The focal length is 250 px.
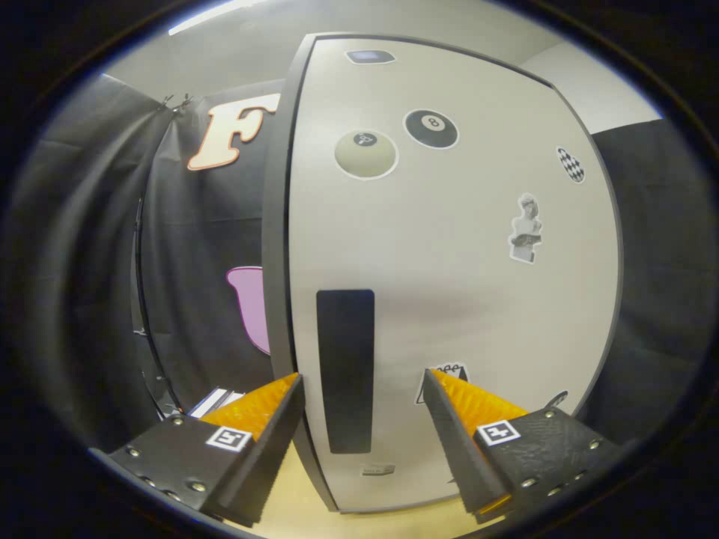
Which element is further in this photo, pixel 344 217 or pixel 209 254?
pixel 209 254

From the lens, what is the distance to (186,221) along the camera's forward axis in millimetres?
558

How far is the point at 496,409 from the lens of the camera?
0.267 ft

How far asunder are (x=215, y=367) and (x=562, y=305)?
777mm

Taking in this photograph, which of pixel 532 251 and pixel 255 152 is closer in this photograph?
pixel 532 251

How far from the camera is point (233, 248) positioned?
568mm

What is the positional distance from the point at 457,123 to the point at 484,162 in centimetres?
4.5

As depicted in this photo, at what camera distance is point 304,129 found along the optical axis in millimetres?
146

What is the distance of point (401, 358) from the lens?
0.489ft

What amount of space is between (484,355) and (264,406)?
0.496 feet

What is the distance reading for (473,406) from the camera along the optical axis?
89 millimetres

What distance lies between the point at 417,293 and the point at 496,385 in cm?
11.9

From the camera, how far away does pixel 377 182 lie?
14.8 cm

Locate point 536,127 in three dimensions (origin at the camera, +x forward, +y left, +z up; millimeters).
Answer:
(157, -178, 170)

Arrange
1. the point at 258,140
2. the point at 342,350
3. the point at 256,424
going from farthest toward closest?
the point at 258,140 > the point at 342,350 > the point at 256,424

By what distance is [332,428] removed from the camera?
5.70 inches

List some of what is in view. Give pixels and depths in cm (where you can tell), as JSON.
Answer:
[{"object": "paler ball", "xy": [366, 154], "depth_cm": 14.8}, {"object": "billiard ball", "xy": [431, 129], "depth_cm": 15.1}, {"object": "small bust", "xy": [526, 229], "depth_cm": 15.4}, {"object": "cabinet door", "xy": [449, 284], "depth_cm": 15.1}, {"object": "light wooden bench", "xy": [299, 498]}]

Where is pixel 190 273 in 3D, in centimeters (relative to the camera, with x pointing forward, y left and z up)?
(56.2, 46.5, -0.8)
